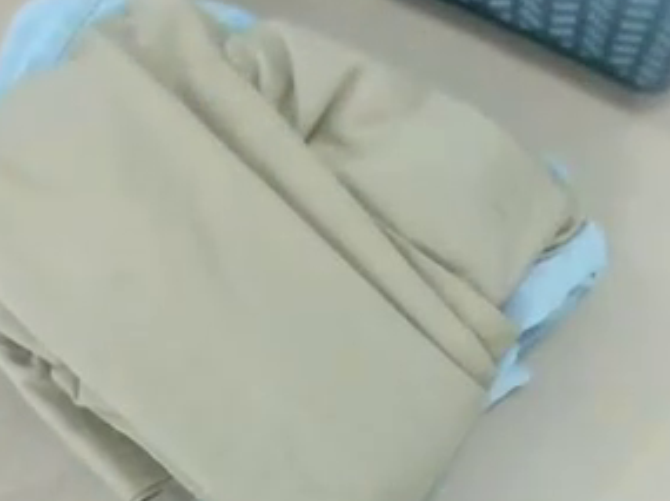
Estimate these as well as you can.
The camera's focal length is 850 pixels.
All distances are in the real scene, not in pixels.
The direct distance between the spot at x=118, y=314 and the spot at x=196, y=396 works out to 4.3cm.
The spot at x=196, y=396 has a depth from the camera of 30.1cm.
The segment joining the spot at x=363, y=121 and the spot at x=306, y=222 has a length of 4.9cm.
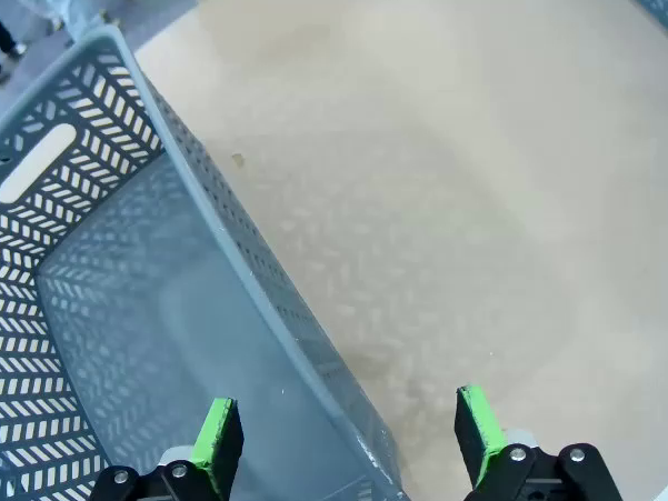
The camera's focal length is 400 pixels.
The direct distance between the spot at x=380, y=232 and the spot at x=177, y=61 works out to 24.5cm.
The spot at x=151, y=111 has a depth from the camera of 15.6cm.
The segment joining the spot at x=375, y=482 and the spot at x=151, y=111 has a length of 16.8cm.
